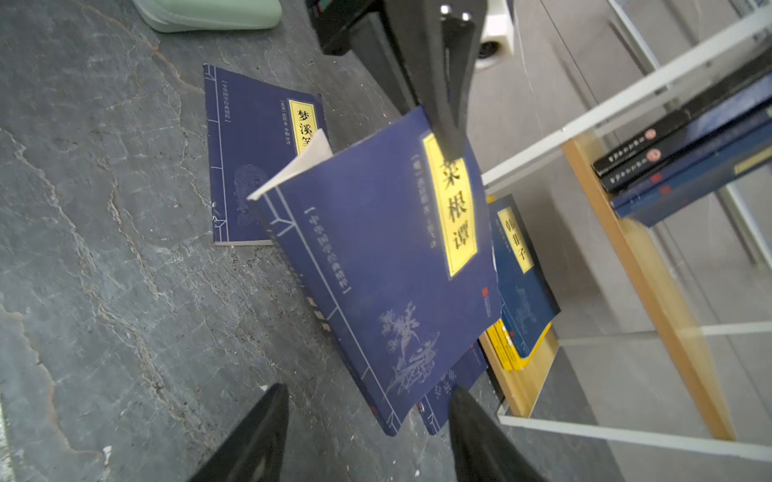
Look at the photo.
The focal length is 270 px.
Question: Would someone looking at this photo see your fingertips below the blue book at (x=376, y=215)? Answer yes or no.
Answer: yes

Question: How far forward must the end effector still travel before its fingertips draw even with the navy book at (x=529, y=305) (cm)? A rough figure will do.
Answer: about 23 cm

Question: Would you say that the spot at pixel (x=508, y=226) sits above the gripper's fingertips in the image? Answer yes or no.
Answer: yes

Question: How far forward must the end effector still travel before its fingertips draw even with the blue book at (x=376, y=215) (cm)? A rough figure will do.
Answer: about 7 cm

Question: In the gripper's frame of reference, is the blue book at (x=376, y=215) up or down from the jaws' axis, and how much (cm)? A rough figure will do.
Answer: 4 cm up

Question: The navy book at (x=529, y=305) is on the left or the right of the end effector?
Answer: right

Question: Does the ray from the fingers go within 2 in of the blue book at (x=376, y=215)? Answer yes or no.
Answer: yes

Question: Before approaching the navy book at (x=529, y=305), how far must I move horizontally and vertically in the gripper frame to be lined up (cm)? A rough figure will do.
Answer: 22 cm right, 15 cm down

